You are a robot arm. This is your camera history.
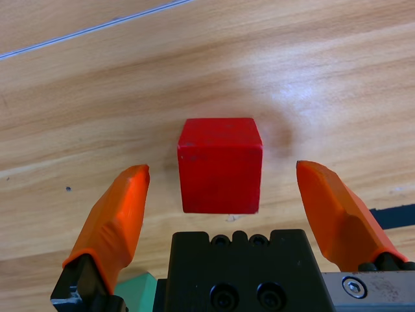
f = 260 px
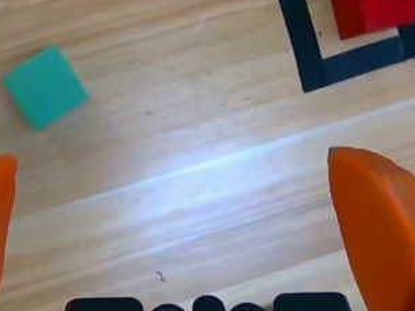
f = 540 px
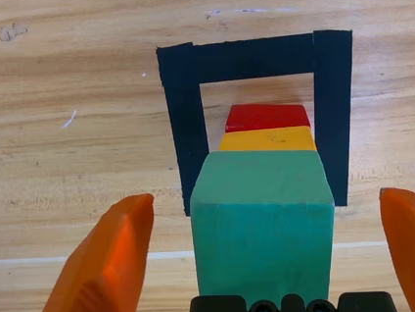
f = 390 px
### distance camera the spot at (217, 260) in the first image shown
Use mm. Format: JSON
{"answer_mm": 74}

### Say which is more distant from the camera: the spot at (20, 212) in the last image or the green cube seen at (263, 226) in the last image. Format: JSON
{"answer": "spot at (20, 212) in the last image"}

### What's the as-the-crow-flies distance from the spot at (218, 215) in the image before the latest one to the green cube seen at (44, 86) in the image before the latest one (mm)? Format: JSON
{"answer_mm": 154}

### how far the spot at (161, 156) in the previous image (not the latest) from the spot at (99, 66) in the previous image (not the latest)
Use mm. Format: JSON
{"answer_mm": 76}

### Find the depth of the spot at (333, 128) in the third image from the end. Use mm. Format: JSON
{"answer_mm": 153}

